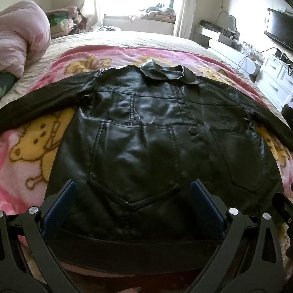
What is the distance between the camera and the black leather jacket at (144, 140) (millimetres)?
224 mm
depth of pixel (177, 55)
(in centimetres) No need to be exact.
62 cm
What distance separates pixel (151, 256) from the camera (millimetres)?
124 mm
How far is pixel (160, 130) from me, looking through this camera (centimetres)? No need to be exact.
25 cm
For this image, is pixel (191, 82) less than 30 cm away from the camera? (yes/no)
No
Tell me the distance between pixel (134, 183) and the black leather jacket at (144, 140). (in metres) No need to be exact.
0.08 m
